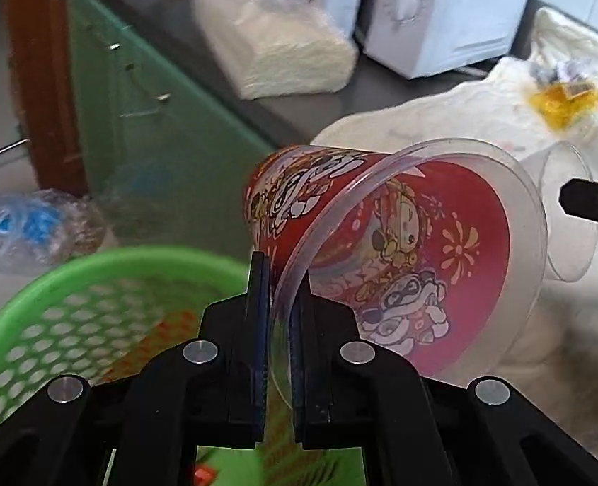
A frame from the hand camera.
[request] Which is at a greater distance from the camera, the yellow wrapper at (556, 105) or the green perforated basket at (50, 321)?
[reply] the yellow wrapper
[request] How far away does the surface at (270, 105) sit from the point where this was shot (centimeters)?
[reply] 40.0 cm
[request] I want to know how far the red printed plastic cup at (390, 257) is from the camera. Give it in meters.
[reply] 0.172 m
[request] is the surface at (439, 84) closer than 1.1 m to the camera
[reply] yes
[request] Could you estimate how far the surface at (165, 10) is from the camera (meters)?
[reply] 0.539 m
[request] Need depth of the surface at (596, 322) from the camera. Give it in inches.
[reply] 10.4 in
